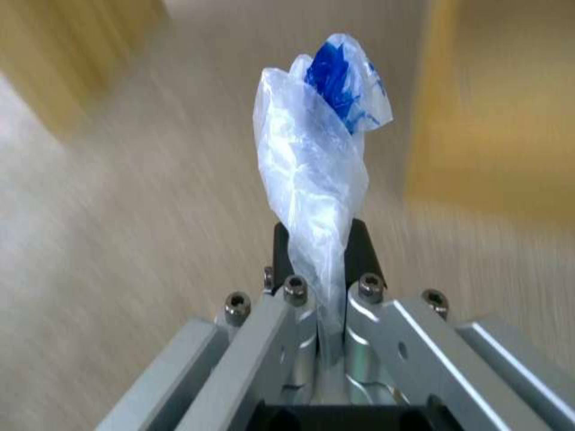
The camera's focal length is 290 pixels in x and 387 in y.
Could you estimate how far the spot at pixel <560, 68> is from the camera? Round it. Tell me briefly.
Roughly 34 centimeters.
